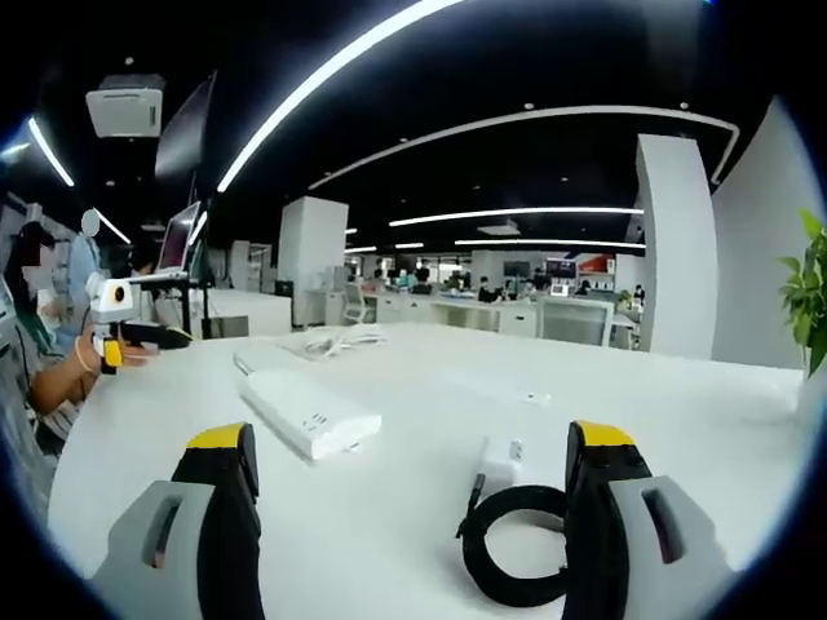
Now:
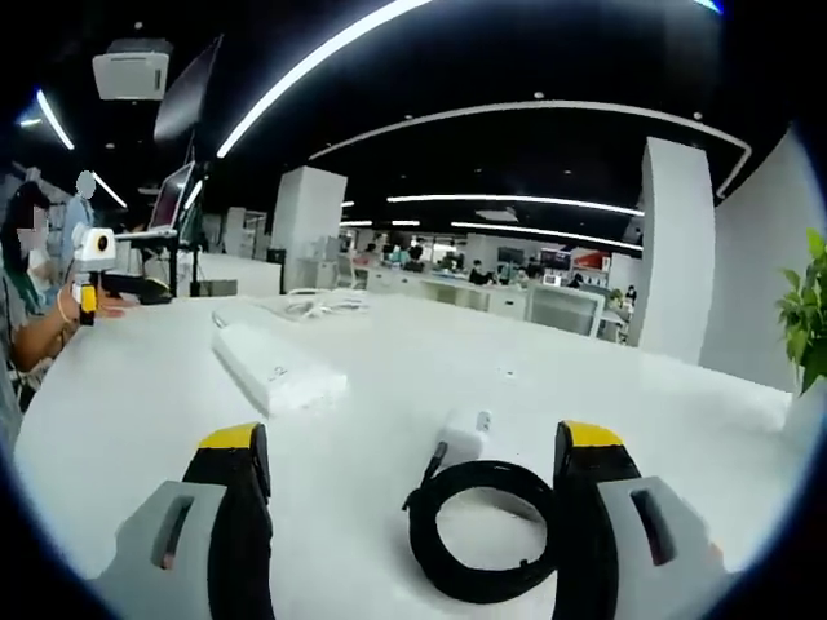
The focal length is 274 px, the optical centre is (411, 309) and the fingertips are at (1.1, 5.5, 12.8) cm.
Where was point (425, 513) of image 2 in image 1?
[475, 537]
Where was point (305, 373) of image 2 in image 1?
[341, 418]
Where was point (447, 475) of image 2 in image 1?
[489, 503]
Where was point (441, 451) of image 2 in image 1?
[480, 482]
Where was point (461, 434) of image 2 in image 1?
[497, 465]
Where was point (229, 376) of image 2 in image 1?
[264, 424]
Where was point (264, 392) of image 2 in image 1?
[305, 440]
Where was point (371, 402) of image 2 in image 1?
[406, 440]
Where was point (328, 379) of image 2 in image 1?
[363, 420]
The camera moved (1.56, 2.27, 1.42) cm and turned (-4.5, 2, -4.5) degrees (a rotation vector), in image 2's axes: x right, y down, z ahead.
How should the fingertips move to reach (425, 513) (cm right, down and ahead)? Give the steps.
Match in image 1: (475, 537)
Lens distortion: too large to triangulate
Estimated depth: about 10.6 cm
Right of the camera: about 0.7 cm
Down from the camera: about 10.0 cm
From the fingertips = (right, down, depth) - fingertips = (0.7, 10.0, 10.6) - (1.1, 5.5, 12.8) = (-0.4, 4.5, -2.2) cm
Would the fingertips close on that exact spot? no
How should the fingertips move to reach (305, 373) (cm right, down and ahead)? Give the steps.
Match in image 1: (341, 418)
Lens distortion: too large to triangulate
Estimated depth: about 24.0 cm
Right of the camera: about -10.0 cm
Down from the camera: about 6.1 cm
From the fingertips = (right, down, depth) - fingertips = (-10.0, 6.1, 24.0) - (1.1, 5.5, 12.8) = (-11.1, 0.6, 11.2) cm
Would the fingertips close on that exact spot? no
